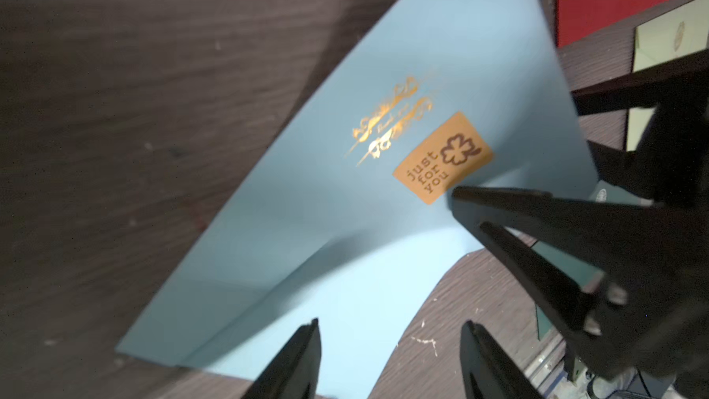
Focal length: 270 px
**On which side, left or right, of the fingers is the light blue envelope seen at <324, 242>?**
left

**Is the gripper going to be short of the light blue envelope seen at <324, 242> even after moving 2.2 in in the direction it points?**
nope

